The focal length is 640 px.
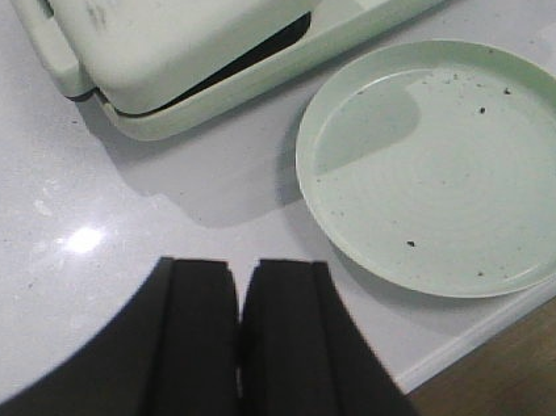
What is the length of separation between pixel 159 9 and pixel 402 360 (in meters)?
0.238

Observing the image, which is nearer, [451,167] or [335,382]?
[335,382]

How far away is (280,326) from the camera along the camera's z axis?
9.5 centimetres

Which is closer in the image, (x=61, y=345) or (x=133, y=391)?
(x=133, y=391)

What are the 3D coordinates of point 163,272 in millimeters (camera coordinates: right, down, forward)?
(-19, 11, 107)

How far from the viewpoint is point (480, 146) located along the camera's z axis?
0.419 metres

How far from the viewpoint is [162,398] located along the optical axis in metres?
0.080

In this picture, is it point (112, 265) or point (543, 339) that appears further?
point (543, 339)

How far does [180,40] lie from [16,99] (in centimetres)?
18.4

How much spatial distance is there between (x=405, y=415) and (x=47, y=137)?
1.372 ft

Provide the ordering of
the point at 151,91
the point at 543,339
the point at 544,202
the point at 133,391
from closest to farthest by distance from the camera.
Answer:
the point at 133,391, the point at 151,91, the point at 544,202, the point at 543,339

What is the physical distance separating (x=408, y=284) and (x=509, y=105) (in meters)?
0.149

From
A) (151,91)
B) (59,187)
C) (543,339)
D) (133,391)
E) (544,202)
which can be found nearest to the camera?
(133,391)

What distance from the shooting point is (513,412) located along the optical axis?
1.060 meters

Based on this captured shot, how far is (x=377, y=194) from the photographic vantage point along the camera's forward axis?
1.338ft

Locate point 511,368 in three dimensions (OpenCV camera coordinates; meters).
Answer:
(0.376, 0.256, 1.091)

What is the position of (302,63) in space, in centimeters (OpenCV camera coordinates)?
(1.6, -9.5, 41.8)

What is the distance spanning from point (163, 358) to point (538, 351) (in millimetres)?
1123

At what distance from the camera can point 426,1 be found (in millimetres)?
442

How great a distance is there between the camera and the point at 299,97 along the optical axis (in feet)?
1.478

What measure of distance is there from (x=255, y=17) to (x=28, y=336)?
0.752ft

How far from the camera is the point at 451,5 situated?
0.476 m

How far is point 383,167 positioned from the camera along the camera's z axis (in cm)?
41.7
